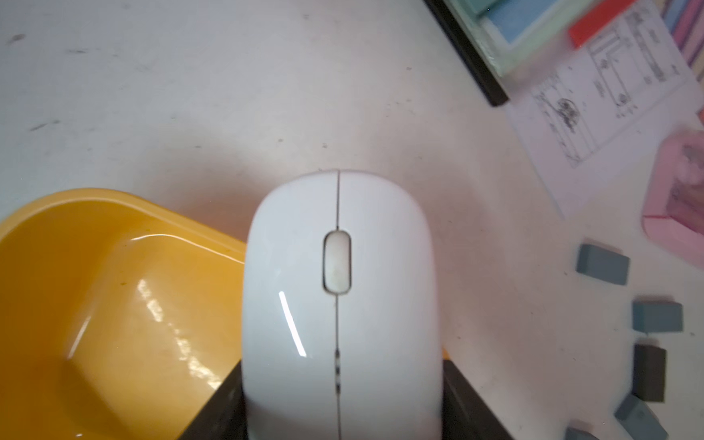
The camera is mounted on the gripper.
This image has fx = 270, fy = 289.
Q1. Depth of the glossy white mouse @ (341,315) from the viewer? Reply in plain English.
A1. 75 mm or so.

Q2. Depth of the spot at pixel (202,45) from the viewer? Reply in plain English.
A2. 198 mm or so.

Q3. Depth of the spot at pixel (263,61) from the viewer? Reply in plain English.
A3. 205 mm or so.

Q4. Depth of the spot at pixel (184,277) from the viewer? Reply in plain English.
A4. 188 mm or so.

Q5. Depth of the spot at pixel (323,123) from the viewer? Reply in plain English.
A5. 211 mm or so.

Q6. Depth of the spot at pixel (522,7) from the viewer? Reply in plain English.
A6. 208 mm or so.

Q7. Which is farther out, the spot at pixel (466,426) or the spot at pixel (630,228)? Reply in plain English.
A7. That would be the spot at pixel (630,228).

